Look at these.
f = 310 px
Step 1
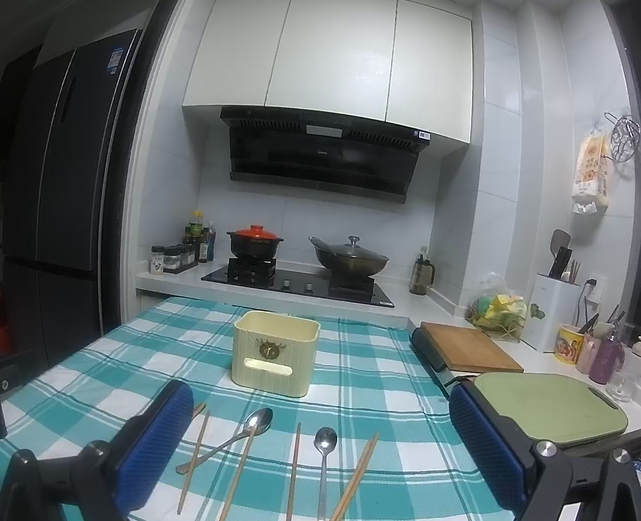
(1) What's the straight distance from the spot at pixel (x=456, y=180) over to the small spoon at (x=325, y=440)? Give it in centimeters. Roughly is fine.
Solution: 123
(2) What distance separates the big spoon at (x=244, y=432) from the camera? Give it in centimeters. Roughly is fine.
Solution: 42
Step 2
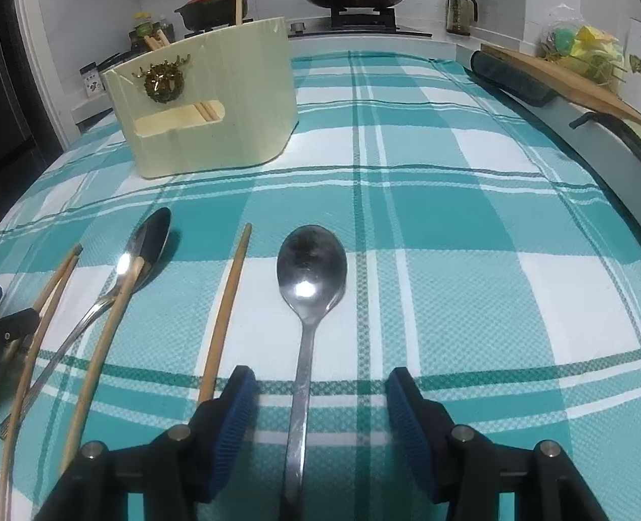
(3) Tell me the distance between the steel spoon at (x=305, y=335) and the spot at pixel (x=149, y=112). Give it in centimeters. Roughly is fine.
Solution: 23
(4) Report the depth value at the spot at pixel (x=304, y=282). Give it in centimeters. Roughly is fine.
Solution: 14
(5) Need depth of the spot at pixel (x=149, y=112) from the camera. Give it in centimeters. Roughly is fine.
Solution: 22
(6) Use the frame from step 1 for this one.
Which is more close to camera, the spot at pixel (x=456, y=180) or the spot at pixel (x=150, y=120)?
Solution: spot at pixel (x=150, y=120)
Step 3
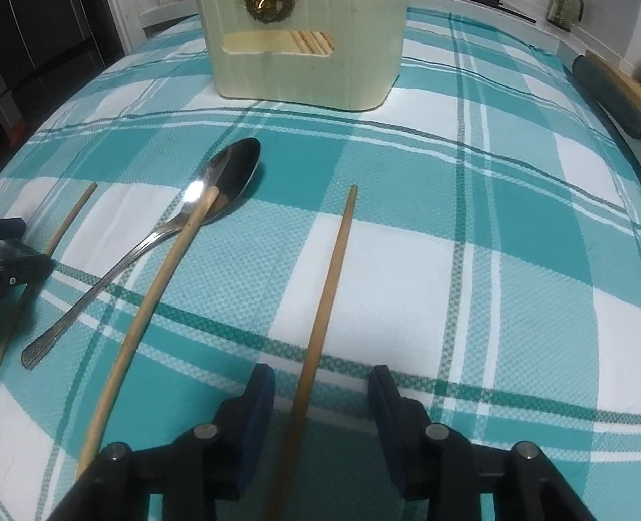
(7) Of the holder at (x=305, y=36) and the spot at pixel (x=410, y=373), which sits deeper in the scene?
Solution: holder at (x=305, y=36)
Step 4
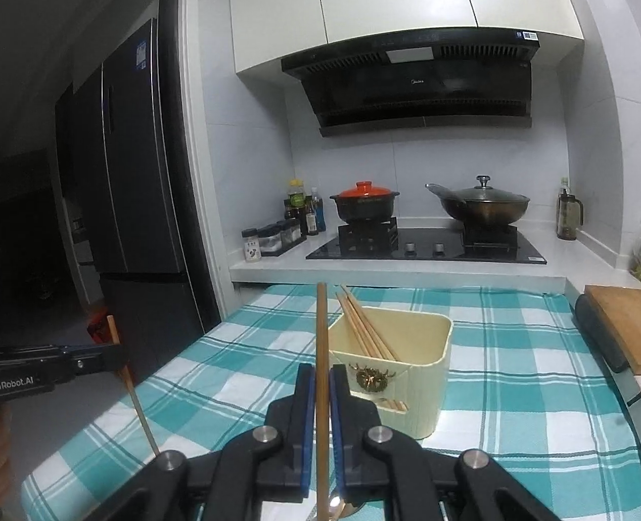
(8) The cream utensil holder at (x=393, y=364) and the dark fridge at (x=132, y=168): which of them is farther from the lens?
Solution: dark fridge
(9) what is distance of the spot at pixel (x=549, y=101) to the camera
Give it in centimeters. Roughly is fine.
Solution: 89
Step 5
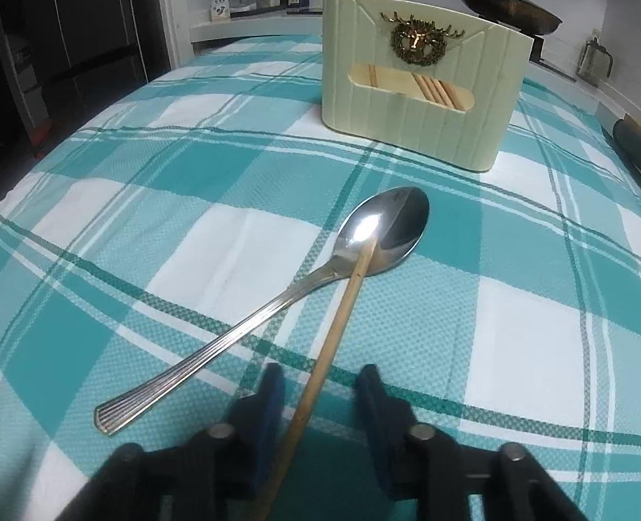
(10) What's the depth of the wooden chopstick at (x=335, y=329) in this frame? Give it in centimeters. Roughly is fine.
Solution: 13
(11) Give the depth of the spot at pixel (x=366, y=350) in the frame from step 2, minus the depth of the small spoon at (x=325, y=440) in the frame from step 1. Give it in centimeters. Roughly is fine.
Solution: -29
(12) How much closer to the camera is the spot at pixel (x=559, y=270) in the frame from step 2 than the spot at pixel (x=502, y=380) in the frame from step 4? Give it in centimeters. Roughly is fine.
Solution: 25
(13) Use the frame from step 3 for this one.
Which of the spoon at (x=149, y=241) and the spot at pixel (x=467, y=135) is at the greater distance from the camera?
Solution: spot at pixel (x=467, y=135)
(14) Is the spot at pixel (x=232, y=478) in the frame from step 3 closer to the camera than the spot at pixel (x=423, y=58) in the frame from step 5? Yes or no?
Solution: Yes.
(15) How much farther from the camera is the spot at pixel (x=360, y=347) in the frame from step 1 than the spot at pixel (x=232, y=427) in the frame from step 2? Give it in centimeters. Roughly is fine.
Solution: 77
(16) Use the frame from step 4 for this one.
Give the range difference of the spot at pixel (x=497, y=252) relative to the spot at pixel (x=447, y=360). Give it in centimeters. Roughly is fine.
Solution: 49
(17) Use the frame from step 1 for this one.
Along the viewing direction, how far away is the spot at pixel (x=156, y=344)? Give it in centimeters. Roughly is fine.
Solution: 66
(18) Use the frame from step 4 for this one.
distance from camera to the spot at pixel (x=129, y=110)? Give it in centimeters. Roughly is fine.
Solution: 95
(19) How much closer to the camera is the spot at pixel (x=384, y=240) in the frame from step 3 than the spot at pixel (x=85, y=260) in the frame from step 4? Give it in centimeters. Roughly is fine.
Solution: 188
